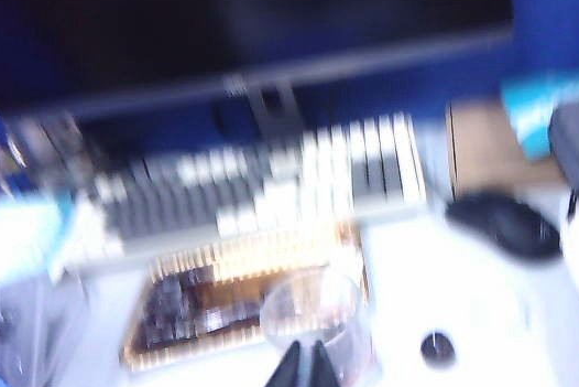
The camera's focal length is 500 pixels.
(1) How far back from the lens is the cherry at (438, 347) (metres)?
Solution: 0.427 metres
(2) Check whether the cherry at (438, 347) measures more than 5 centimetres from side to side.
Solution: no
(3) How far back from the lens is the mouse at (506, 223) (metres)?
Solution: 0.493 metres
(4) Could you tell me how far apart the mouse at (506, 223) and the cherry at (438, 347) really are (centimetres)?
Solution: 14.0 centimetres
